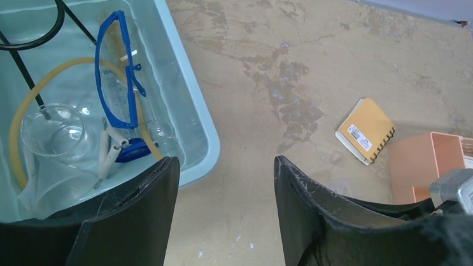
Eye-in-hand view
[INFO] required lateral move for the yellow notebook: right
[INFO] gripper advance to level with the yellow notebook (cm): 22
